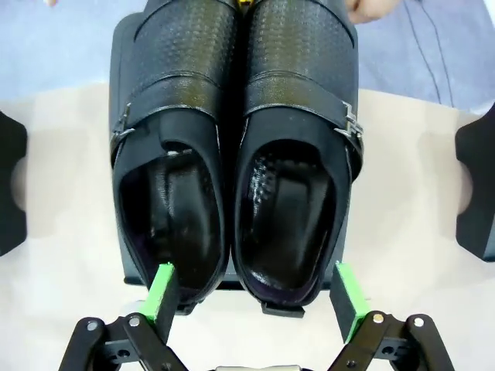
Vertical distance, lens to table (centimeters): 31.3
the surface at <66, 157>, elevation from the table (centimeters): 0.0
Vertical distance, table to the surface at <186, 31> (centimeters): 16.8
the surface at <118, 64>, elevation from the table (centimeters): 11.2
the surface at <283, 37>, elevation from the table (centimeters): 16.6
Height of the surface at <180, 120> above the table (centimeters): 18.2
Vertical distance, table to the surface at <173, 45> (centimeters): 16.8
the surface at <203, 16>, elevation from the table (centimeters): 16.5
